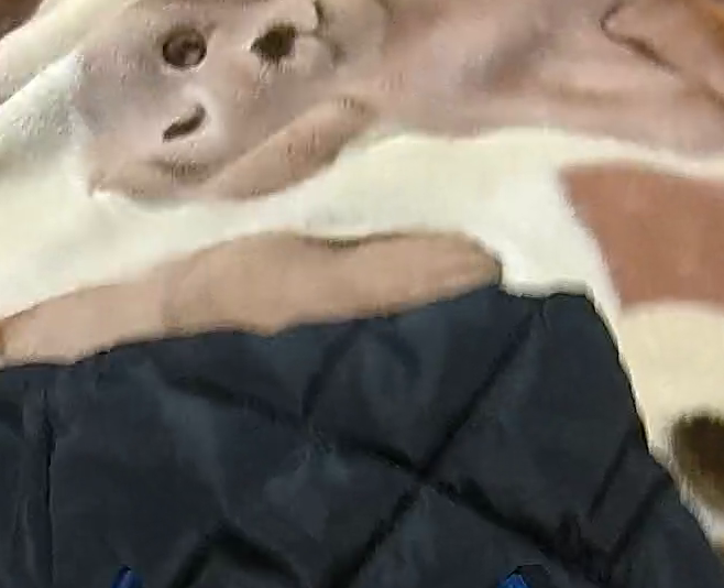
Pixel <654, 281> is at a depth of 0.278 meters.
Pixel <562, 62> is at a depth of 0.449 meters.
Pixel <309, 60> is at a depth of 0.429 meters.
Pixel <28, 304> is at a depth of 0.343 meters.
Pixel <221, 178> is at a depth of 0.393 meters.
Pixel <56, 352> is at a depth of 0.306 meters.
